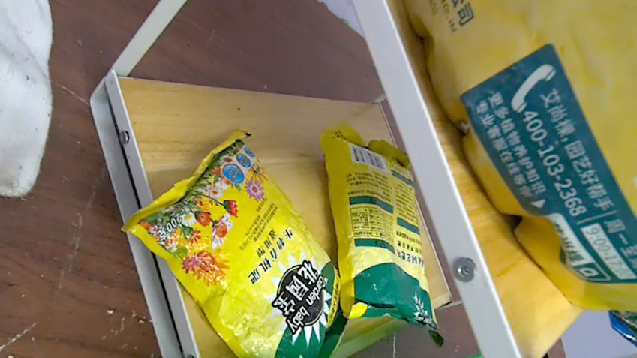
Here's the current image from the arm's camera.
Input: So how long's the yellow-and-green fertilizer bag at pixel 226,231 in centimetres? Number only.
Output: 13.6
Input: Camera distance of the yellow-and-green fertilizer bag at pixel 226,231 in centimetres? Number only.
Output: 28.2
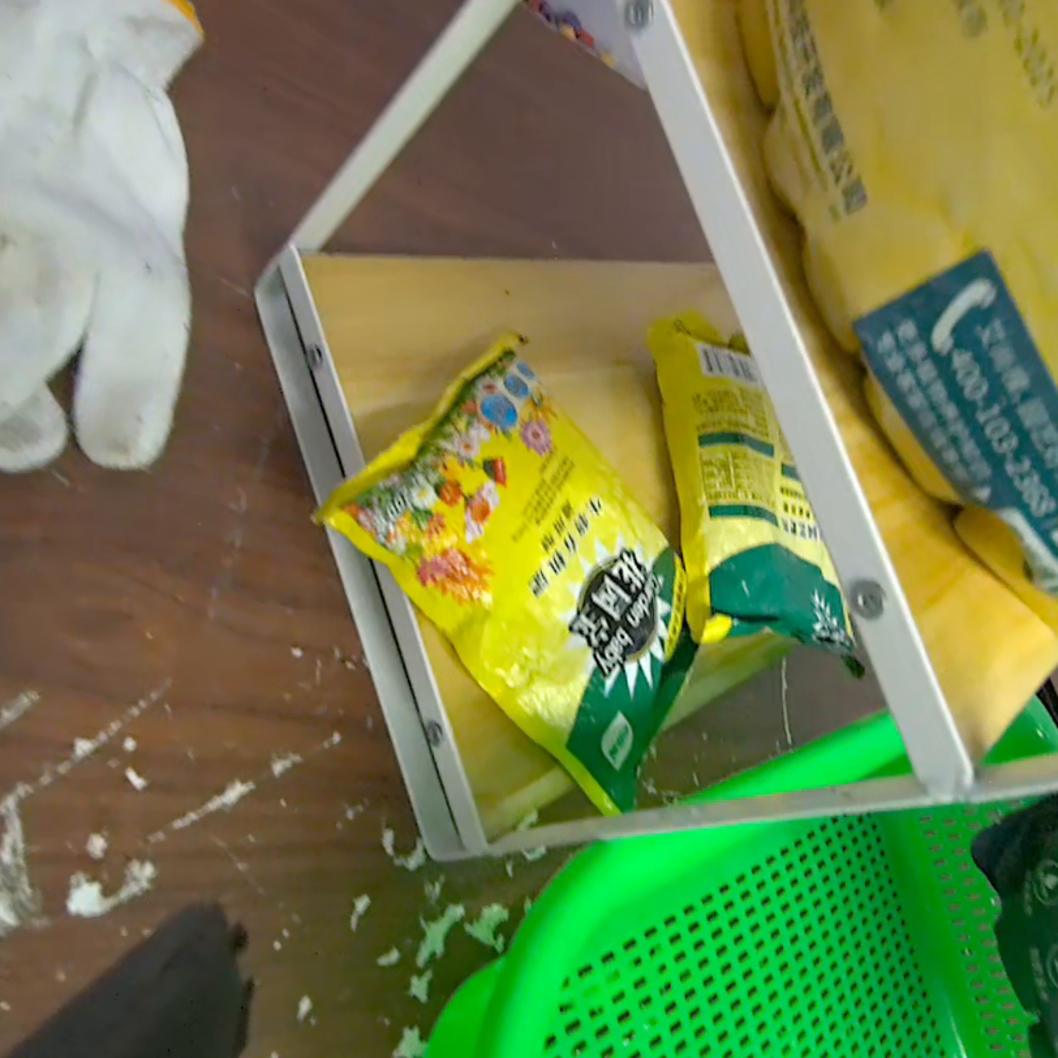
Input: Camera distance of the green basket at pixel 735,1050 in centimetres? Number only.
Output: 35.0
